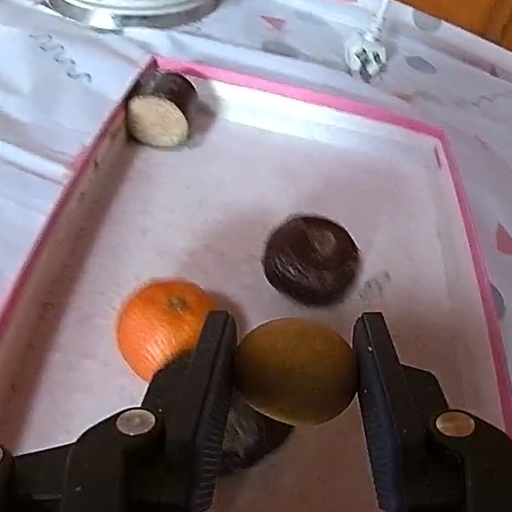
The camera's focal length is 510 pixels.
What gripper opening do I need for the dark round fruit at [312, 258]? about 4.2cm
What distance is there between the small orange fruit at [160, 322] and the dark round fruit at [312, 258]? about 7.6cm
